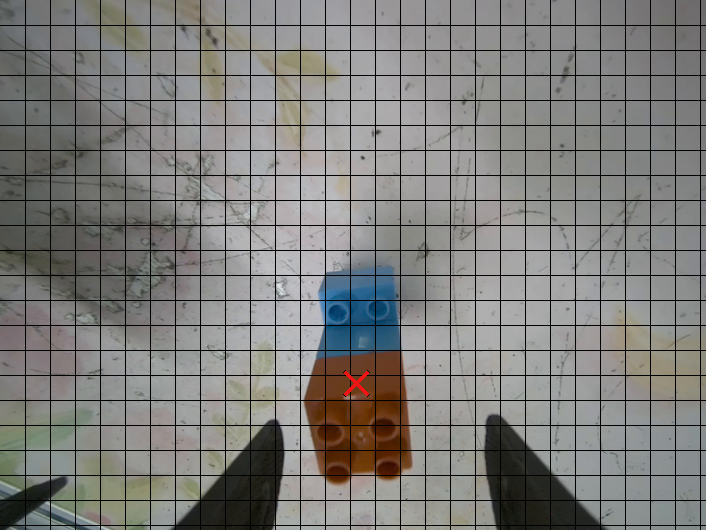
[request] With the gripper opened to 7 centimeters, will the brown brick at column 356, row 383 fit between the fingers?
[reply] Yes
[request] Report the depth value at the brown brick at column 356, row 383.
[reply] Maybe 9.6 centimeters.
